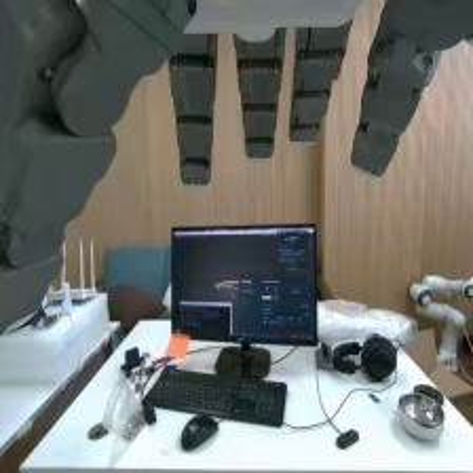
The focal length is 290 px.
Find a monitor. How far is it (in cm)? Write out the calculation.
Position in the image: (246, 286)
Opposite edges: (174, 293), (315, 293)
Span in pixels = 315 − 174 = 141 px
Actual span ≈ 52.3 cm
Distance from the camera = focal length × actual span / span in pixels = 290 × 52.3 / 141 = 107.6 cm
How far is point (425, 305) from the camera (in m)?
2.366
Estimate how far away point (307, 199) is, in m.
2.684
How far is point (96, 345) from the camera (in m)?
1.258
